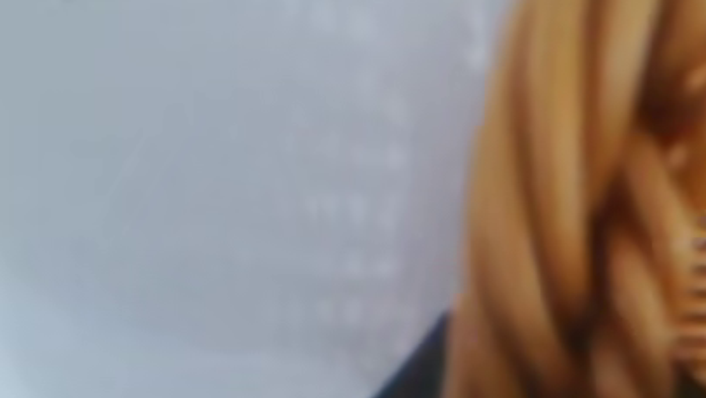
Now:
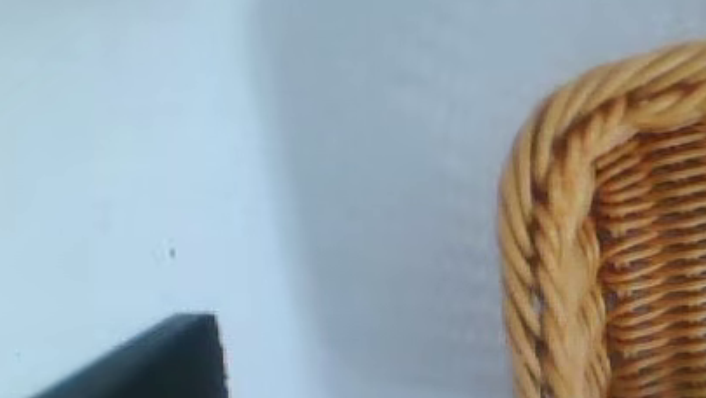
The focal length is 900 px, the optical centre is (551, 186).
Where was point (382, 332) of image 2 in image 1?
[135, 209]
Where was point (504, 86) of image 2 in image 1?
out of view
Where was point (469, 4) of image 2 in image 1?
out of view
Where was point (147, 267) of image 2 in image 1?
out of view
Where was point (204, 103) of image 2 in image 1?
out of view
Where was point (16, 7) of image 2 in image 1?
out of view
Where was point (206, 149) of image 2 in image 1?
out of view
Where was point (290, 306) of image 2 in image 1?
out of view
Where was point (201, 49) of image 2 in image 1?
out of view
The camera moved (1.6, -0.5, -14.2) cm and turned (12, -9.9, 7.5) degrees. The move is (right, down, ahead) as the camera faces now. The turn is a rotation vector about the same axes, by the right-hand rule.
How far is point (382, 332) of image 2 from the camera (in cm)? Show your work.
Same point in image 1: (135, 209)
Lens distortion: small
Corrected for the turn = (135, 209) rotated by (-12, 9.9, -7.5) degrees = (320, 437)
Parallax in y = 437 - 332 = 105 px
Pixels from centre = 437 - 186 = 251 px
Depth = (focal length * move down - pixels from centre * move ahead) / parallax = (900 * (-0.5) - 251 * (-14.2)) / 105 = (-450 - (-3564.2)) / 105 = 3114.2 / 105 = 29.7 cm
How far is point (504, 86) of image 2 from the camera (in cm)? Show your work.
Same point in image 1: out of view, so can't triangulate
Depth ≈ 27.9 cm
